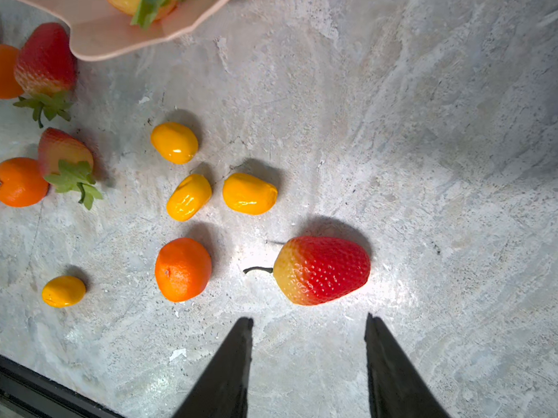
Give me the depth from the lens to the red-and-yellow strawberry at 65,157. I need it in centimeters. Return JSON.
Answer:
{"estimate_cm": 22.9}
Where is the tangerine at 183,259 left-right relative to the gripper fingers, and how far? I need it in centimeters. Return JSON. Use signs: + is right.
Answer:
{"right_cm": -8.7}
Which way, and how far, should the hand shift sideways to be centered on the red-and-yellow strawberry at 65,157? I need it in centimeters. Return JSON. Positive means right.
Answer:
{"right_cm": -19.3}
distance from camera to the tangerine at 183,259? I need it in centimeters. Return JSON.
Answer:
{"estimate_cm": 20.5}
